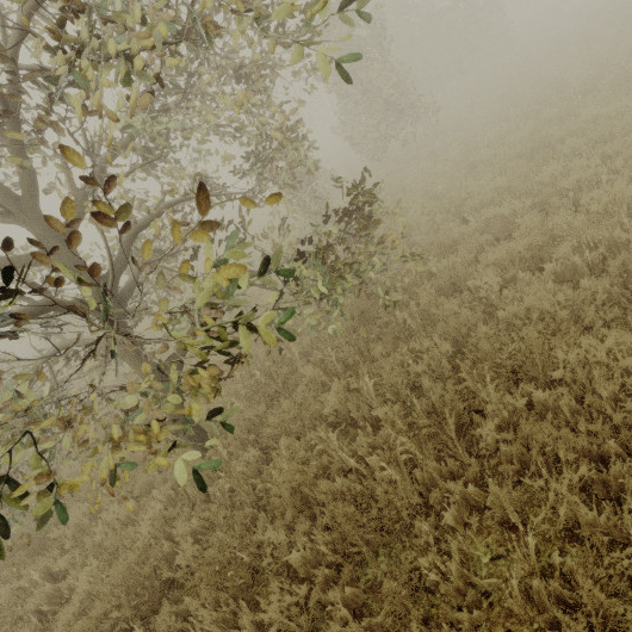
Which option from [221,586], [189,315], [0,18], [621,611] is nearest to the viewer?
[189,315]

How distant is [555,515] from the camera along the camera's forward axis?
3289 mm

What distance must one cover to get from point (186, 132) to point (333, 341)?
398cm

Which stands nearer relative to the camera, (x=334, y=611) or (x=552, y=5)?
(x=334, y=611)

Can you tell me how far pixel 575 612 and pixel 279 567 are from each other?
279cm

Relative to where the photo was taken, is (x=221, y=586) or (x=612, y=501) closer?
(x=612, y=501)

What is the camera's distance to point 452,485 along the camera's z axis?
11.7ft

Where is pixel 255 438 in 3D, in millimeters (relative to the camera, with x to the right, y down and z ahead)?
(-926, 1870, 6036)

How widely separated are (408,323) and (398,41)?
24.5 metres

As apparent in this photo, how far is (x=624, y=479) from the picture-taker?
3.04m

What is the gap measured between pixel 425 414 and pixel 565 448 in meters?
1.70

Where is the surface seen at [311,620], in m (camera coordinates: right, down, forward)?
(-0.03, 2.78, 3.67)

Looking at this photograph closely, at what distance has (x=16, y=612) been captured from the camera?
17.7ft

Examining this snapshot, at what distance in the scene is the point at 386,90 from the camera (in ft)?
44.0

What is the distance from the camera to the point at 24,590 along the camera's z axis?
6.26 metres

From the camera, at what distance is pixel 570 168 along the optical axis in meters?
7.70

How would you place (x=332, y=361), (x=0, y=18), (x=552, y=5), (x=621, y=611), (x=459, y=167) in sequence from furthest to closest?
(x=552, y=5) > (x=459, y=167) > (x=332, y=361) > (x=0, y=18) > (x=621, y=611)

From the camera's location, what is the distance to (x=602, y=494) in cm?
317

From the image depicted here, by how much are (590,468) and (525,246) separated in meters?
3.65

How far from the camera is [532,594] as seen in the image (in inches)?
117

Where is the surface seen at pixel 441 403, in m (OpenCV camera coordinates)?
(1.48, 1.01, 4.51)

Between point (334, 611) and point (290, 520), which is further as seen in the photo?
point (290, 520)

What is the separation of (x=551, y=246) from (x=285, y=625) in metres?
5.92
